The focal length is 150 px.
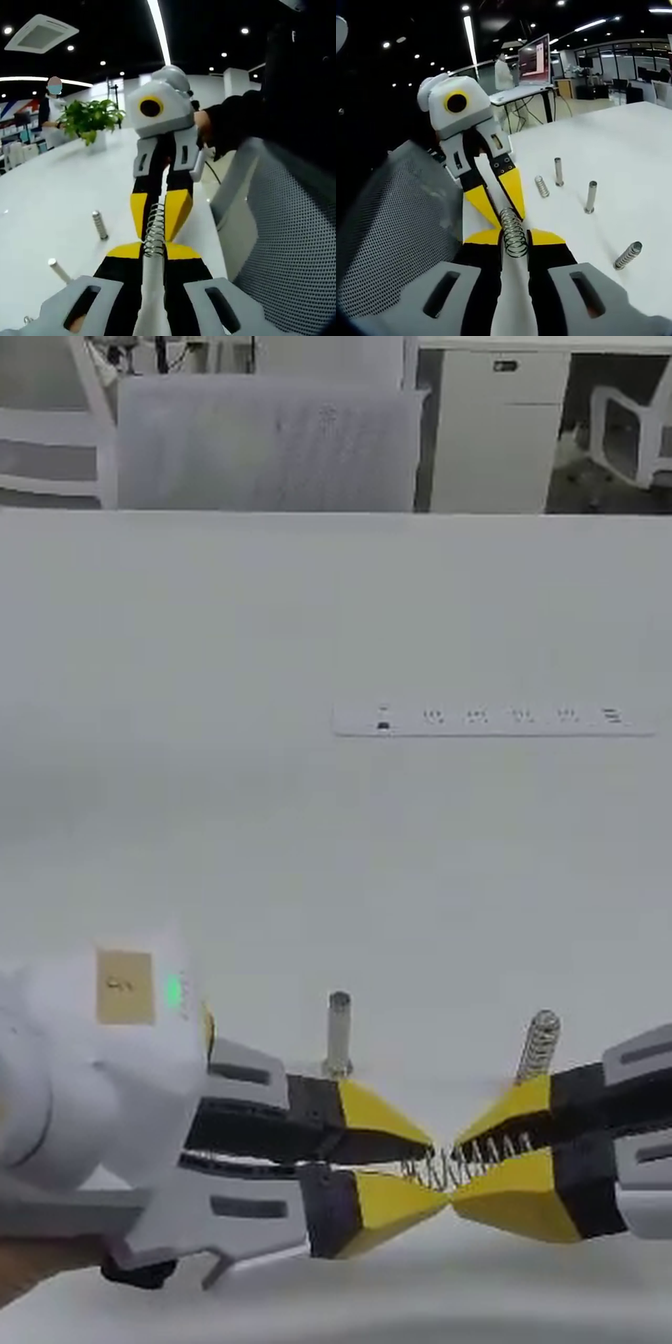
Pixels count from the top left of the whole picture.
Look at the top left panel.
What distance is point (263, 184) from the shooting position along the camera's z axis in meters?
0.20

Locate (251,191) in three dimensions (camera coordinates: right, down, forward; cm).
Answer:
(14.5, 3.9, 22.7)

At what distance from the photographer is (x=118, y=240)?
0.22 metres

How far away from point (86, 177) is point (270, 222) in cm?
52.8

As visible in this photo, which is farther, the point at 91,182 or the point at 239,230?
the point at 91,182

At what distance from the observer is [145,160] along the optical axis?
0.18 m

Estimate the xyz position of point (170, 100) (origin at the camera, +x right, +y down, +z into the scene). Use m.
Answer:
(0.004, -0.074, 0.154)

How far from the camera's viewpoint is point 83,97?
459.8 cm

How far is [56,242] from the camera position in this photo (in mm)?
189

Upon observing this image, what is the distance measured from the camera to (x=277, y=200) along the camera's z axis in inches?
6.50

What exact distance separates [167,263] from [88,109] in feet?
2.74

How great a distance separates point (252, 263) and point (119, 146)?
2.972 feet

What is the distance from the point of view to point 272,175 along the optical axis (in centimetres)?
18.5

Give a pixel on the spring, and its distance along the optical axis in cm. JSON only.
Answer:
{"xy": [156, 225], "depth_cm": 12.7}

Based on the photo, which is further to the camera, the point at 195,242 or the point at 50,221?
the point at 50,221

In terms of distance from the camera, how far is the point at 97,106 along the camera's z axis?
69.5 cm

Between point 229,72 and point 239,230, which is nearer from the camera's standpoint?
point 239,230

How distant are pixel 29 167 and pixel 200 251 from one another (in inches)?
41.25
